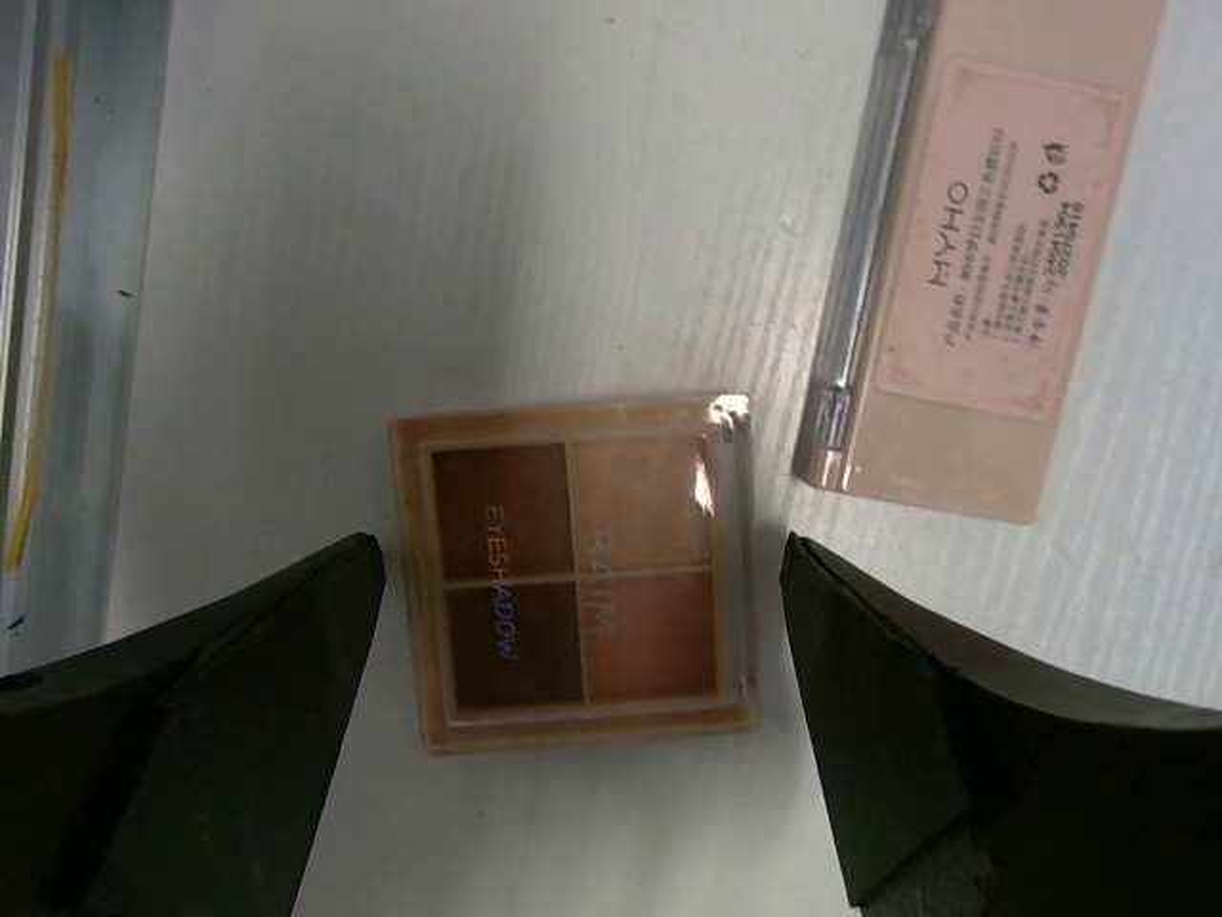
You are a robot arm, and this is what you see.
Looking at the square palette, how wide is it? The square palette: about 2.7 in.
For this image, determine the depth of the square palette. Close to 5.9 in.
